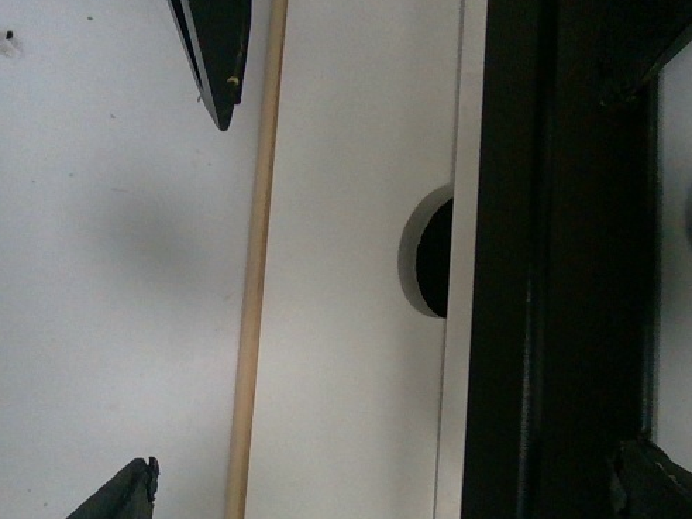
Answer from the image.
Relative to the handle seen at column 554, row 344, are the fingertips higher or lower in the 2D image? lower
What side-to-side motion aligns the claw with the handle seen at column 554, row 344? 3.6 centimeters right
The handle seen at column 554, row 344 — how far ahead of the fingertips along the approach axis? approximately 1.3 centimeters
